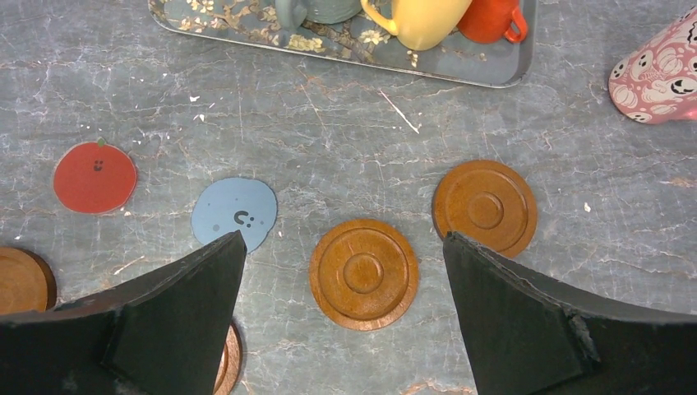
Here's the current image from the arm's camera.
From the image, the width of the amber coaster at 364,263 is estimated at 10.7 centimetres.
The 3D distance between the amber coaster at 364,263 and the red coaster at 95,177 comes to 30.0 centimetres.
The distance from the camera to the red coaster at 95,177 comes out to 37.6 centimetres.
